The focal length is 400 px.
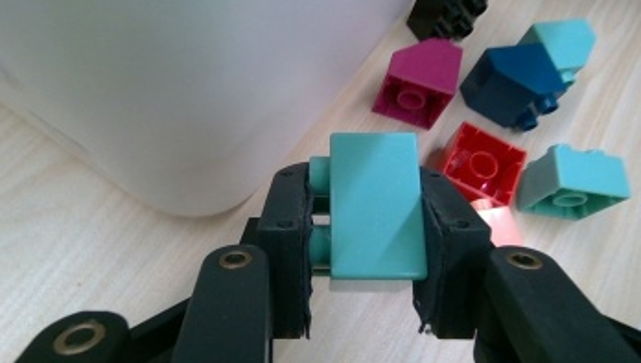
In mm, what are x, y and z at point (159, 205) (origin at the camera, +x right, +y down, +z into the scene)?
(-61, 9, 151)

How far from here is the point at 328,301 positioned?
16.6 centimetres

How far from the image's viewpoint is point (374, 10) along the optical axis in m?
0.172

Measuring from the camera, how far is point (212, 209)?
0.512 feet

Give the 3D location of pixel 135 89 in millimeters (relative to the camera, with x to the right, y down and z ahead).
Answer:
(-38, -19, 83)

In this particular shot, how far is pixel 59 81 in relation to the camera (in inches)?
3.16

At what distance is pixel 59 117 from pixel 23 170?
102mm

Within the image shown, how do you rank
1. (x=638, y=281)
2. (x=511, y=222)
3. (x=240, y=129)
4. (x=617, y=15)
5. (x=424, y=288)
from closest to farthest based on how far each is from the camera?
(x=424, y=288), (x=240, y=129), (x=511, y=222), (x=638, y=281), (x=617, y=15)

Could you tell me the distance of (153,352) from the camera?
0.066 m

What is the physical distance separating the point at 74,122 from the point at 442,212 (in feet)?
0.293

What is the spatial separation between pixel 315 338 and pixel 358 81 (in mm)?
128

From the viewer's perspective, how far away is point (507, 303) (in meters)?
0.064

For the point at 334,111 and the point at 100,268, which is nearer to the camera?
the point at 100,268

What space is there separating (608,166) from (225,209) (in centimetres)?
16.3

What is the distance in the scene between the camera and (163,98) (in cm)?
8.8

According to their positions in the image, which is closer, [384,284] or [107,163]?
[384,284]

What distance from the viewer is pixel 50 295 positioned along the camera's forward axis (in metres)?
0.156
